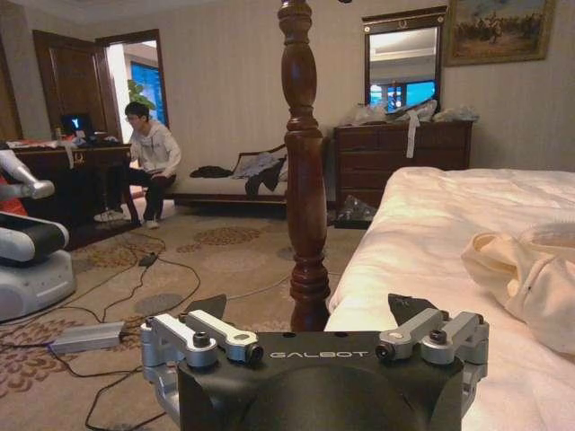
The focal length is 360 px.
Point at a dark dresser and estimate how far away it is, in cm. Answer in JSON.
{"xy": [370, 152], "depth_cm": 326.2}
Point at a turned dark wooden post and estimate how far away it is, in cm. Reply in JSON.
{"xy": [306, 192], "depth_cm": 83.1}
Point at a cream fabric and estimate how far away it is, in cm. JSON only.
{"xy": [527, 271], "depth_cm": 34.2}
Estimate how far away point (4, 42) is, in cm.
392.7
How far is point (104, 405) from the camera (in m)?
1.138
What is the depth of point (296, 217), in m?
0.845
